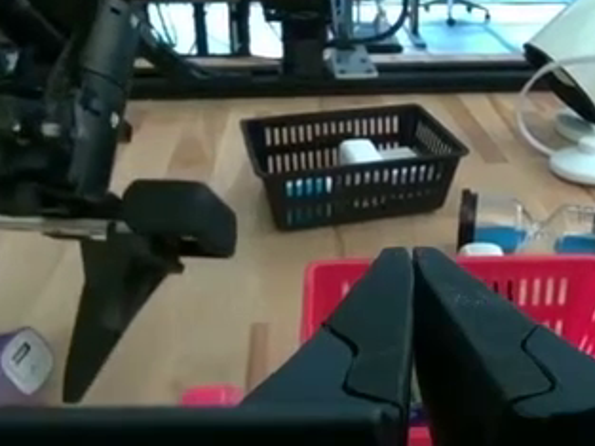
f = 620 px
Operator: Has the point at column 295, row 82 got more than 2000 mm of space between it and the camera?
Robot: No.
Operator: The point at column 438, row 278 — depth in millimeters?
Robot: ~90 mm.
Operator: Tell me how far into the scene the point at column 267, row 130 sits, measured from the camera. Measure in millimeters.
Robot: ~512 mm.
Operator: hey which is further back, the point at column 523, row 238 or the point at column 249, row 224
Robot: The point at column 249, row 224.
Operator: Along the viewing direction, how far away is the point at column 240, row 266 in millimeters?
Robot: ~418 mm.
Operator: Please determine how far apart the point at column 424, row 173 and the point at column 267, row 130 are. Measure in millimeters.
Robot: ~141 mm.
